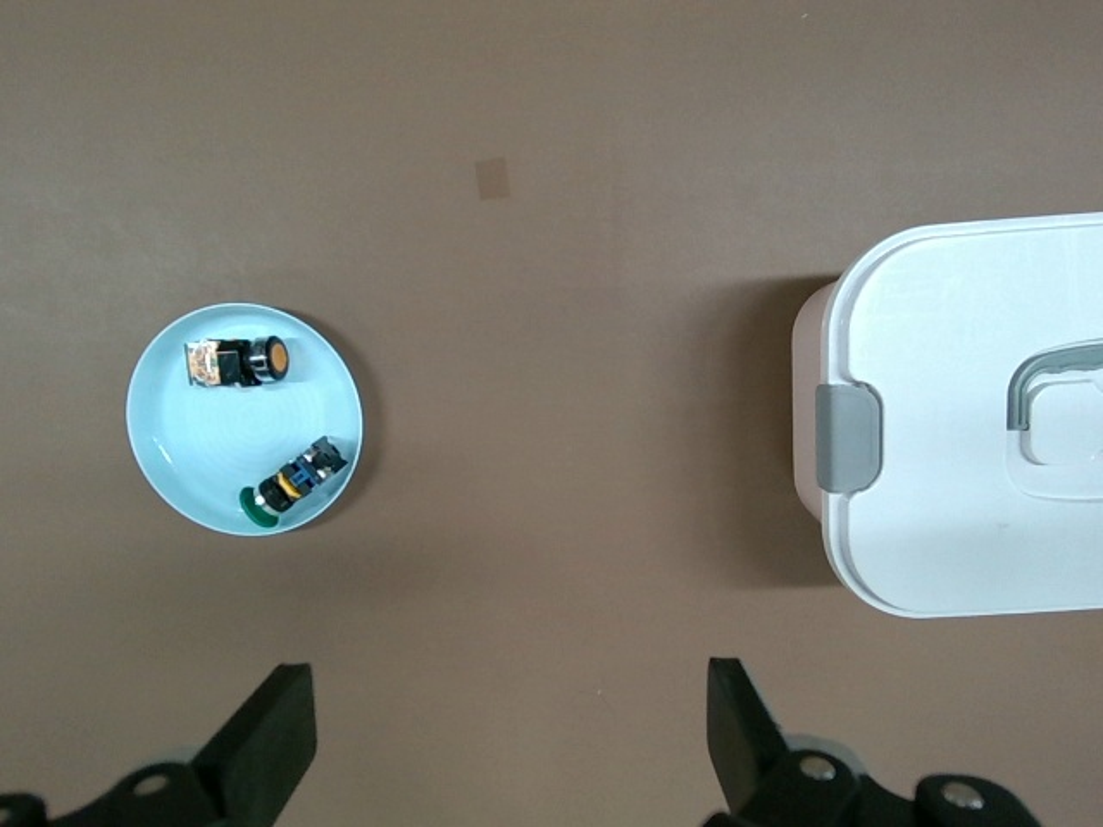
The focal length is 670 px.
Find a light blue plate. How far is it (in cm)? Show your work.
Position in the image: (204, 443)
Edge pixels: (159, 334), (329, 504)
Size in the image = √((329 - 159)² + (504 - 334)²) = 240 px
Actual size ≈ 18.4 cm
Distance = focal length × actual size / size in the image = 670 × 18.4 / 240 = 51.4 cm
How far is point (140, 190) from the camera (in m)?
0.515
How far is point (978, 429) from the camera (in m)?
0.388
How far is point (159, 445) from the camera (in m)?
0.537
